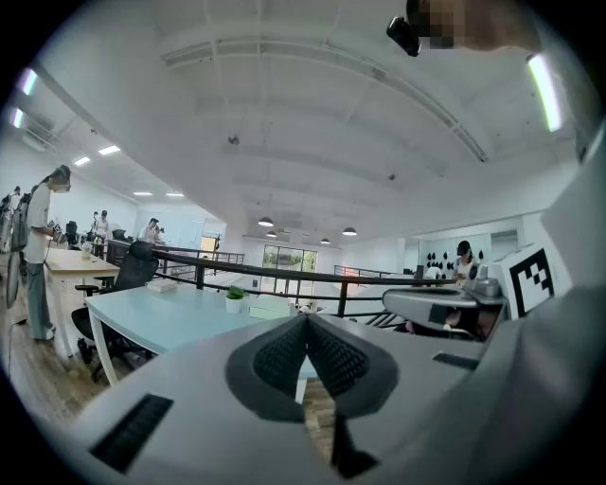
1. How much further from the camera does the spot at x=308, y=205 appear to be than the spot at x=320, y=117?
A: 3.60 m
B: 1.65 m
A
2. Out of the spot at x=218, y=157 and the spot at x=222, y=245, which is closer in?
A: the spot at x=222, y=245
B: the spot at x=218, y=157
B
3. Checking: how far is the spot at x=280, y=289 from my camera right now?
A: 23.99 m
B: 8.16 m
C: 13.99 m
B
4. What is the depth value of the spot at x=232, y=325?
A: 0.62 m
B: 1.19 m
A
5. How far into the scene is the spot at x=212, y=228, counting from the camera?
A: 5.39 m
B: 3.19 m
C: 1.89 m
A
